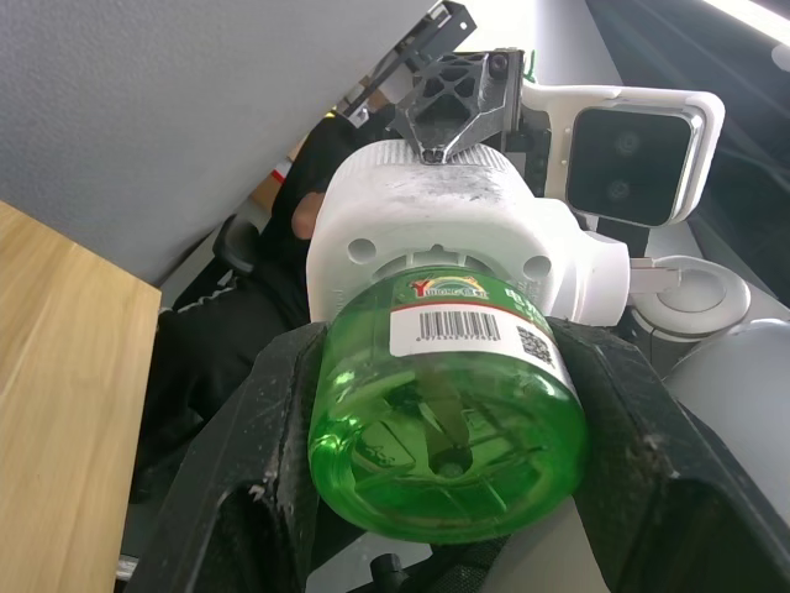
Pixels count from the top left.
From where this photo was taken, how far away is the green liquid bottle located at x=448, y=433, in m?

Approximately 0.072 m.

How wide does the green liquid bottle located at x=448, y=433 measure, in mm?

Roughly 40 mm.

